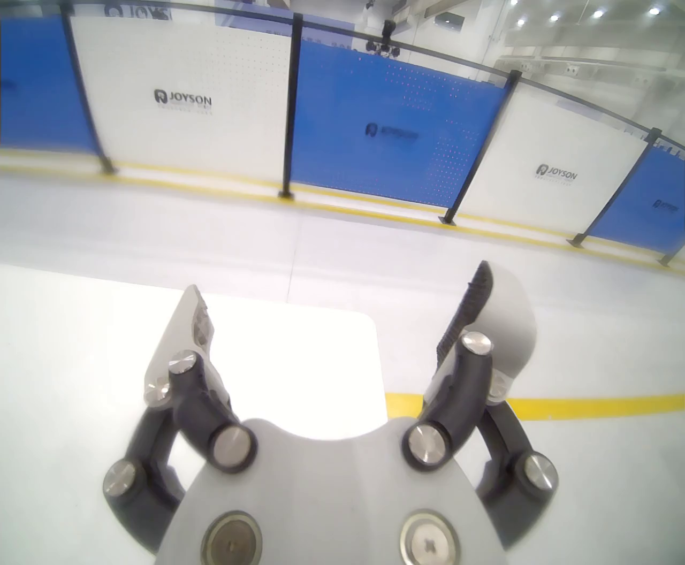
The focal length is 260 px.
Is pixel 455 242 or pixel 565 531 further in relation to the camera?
pixel 455 242

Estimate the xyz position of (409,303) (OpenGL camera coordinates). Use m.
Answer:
(0.389, -0.180, -1.426)

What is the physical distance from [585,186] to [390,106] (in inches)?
73.09

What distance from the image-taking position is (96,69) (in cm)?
154.7

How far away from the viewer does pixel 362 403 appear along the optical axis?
0.369 m

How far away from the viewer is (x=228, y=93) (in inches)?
66.05

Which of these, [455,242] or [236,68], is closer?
[236,68]

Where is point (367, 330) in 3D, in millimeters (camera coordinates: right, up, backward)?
(51, -111, -472)

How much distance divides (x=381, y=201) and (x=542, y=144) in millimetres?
1299

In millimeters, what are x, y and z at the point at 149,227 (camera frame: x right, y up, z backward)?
(-1175, 268, -1557)

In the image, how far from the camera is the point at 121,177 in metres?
1.904

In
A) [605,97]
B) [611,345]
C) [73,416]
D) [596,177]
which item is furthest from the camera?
[596,177]

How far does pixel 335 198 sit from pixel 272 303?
5.925 ft

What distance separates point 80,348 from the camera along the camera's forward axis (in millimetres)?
352

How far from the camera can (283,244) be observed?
5.341 ft

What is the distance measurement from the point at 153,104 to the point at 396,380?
2.315 metres

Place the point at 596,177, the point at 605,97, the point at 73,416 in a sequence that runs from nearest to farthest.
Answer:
1. the point at 73,416
2. the point at 605,97
3. the point at 596,177

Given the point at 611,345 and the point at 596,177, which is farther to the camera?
the point at 596,177

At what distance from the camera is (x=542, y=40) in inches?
61.84

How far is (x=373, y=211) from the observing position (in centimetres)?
210.9

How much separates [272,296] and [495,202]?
2.058 m

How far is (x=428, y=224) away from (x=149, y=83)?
2.231 metres

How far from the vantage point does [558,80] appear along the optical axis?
166.4cm
